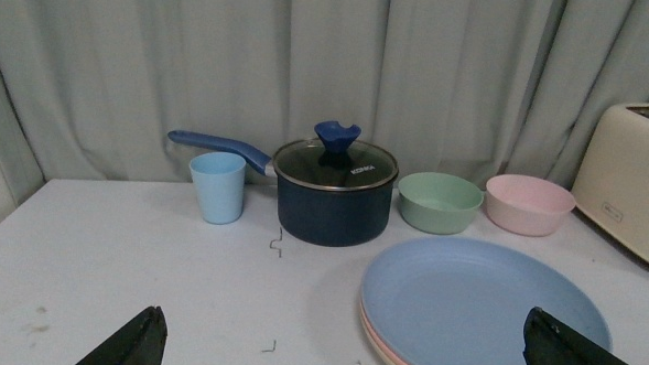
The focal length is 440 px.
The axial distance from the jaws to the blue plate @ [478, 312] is 27.0 centimetres.
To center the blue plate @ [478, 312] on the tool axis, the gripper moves 18.3 centimetres to the right and 24.6 centimetres down.
